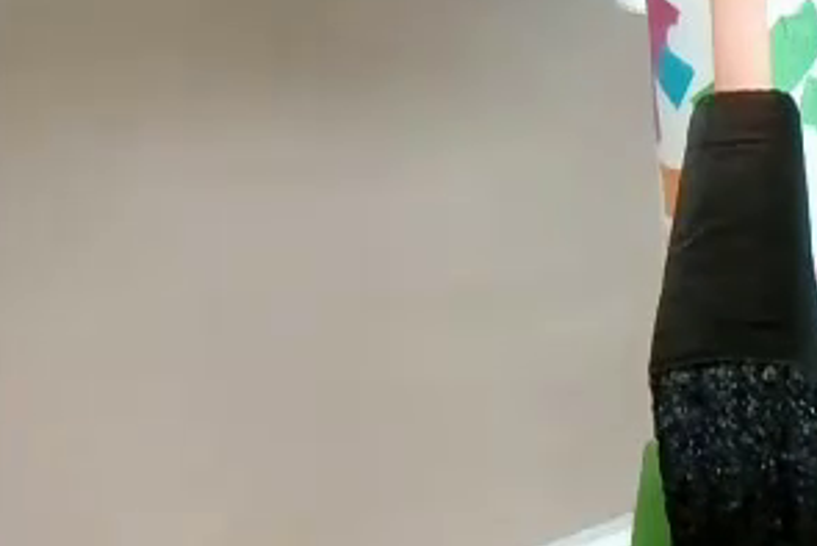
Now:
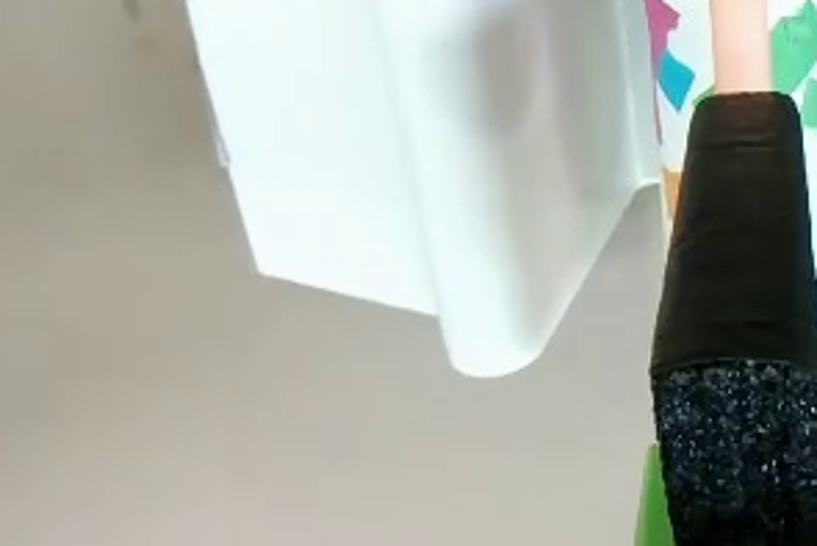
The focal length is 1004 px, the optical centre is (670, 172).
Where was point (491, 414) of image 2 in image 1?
[574, 124]
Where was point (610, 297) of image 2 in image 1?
hidden
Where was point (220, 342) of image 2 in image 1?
[374, 26]
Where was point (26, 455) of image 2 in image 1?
[170, 128]
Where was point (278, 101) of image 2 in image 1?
out of view
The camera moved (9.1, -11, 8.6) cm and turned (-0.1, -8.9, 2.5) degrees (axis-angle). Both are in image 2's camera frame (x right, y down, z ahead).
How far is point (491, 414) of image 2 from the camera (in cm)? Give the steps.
Same point in image 1: (574, 124)
Lens distortion: small
With the camera's turn undone = (574, 124) rotated by (0.1, 8.9, -2.5) degrees = (728, 123)
Disparity in y = 123 - 414 = -291 px
Pixels from centre = 123 - 172 = -49 px
Depth = (focal length * move down - pixels from centre * move ahead) / disparity = (1004 * (-11) - (-49) * 8.6) / (-291) = (-11044 - (-421.4)) / (-291) = -10622.6 / (-291) = 36.5 cm
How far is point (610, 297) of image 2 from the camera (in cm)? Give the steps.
Same point in image 1: hidden, so can't triangulate
Depth by eye ~ 35.8 cm
